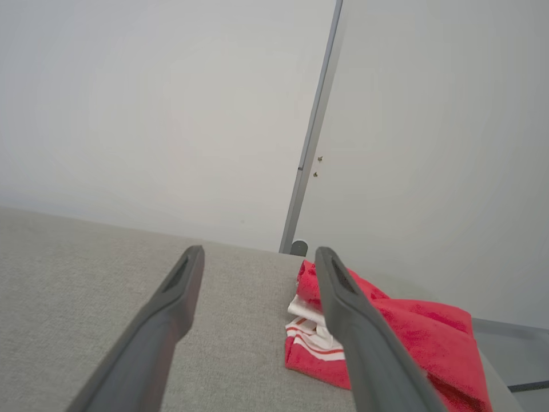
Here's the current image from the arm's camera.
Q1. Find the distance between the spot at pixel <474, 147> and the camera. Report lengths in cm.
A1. about 69.9 centimeters

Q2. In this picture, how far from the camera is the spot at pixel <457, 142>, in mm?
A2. about 693 millimeters

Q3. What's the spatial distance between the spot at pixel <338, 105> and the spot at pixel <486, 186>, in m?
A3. about 0.437 meters

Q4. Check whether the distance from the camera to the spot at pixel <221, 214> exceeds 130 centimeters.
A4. no

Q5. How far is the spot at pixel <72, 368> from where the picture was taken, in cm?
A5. about 21.0 centimeters

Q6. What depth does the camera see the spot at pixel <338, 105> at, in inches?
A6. about 25.4 inches

